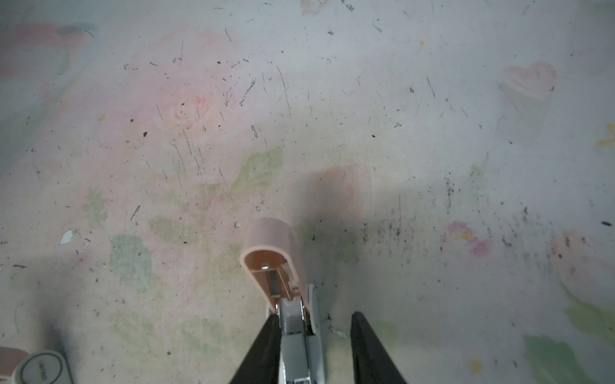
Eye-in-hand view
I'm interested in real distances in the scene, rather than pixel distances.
What distance separates the spot at (245, 216) from the spot at (542, 21)?
Answer:
282 mm or so.
Which of the spot at (433, 20) and the spot at (313, 190) is at the front, depth-wise?
Answer:
Pretty sure it's the spot at (313, 190).
The spot at (542, 21): how much farther than the spot at (528, 212)?
Answer:
34 mm behind.
Which is closest to the camera between the spot at (371, 370) and the spot at (245, 216)?
Answer:
Closer: the spot at (371, 370)
Depth to the spot at (389, 228), please.
Answer:
It's 151 mm away.
